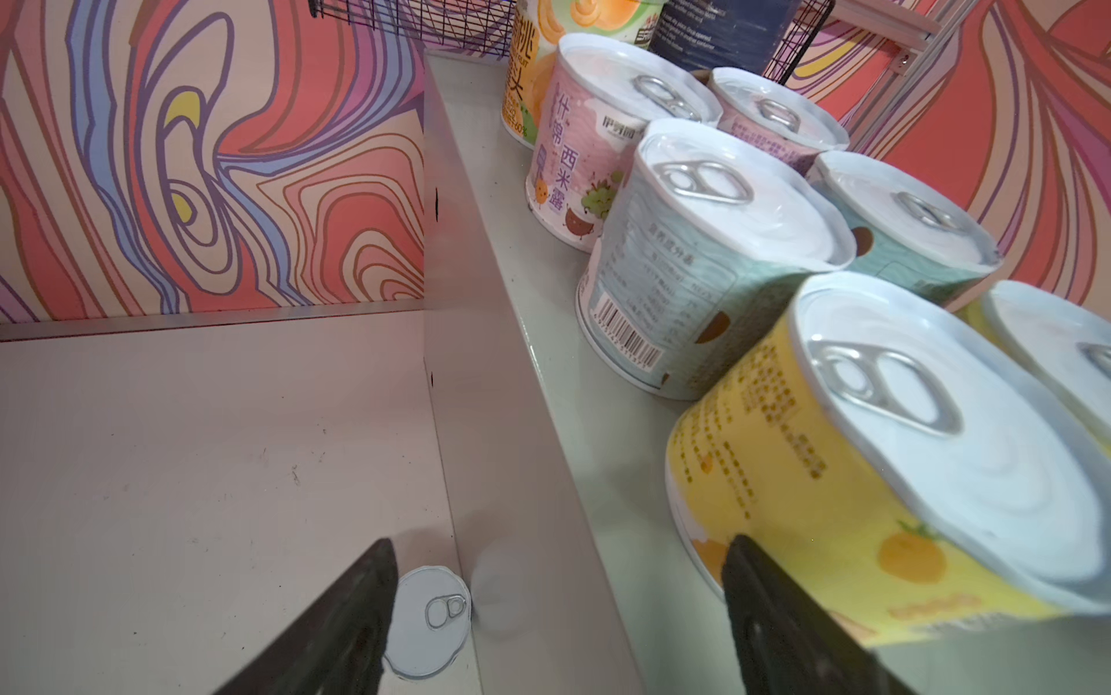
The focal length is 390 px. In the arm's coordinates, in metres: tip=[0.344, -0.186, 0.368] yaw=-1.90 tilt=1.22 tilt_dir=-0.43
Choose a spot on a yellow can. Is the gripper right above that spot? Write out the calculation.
Yellow can: at (908, 471)
Spot straight below the gripper: (448, 682)
Offset right in the picture ≈ 0.049 m
Offset up in the picture ≈ 0.003 m
Picture right, in the arm's axes = (cos(yaw), sin(yaw)) = (cos(-1.90), sin(-1.90)) = (-0.323, -0.946)
Picture up, in the arm's axes = (-sin(yaw), cos(yaw)) = (0.946, -0.323)
Move = offset right × picture right + offset up × picture up = 0.049 × (-0.323, -0.946) + 0.003 × (0.946, -0.323) = (-0.013, -0.047) m
Target = tip + move = (0.344, -0.186) + (-0.013, -0.047) = (0.331, -0.233) m
Length of the move = √((-0.013)² + (-0.047)²) = 0.049 m
Lined up (within 0.02 m)? 0.049 ≥ 0.02, so no
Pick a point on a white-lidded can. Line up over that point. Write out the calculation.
White-lidded can: at (723, 230)
Spot straight below the gripper: (448, 682)
Offset right in the picture ≈ 0.029 m
Offset up in the picture ≈ 0.061 m
Picture right, in the arm's axes = (cos(yaw), sin(yaw)) = (cos(-1.90), sin(-1.90)) = (-0.323, -0.946)
Picture up, in the arm's axes = (-sin(yaw), cos(yaw)) = (0.946, -0.323)
Move = offset right × picture right + offset up × picture up = 0.029 × (-0.323, -0.946) + 0.061 × (0.946, -0.323) = (0.048, -0.047) m
Target = tip + move = (0.344, -0.186) + (0.048, -0.047) = (0.392, -0.233) m
Length of the move = √(0.048² + (-0.047)²) = 0.067 m
Lined up to begin with (within 0.02 m)? 0.067 ≥ 0.02, so no
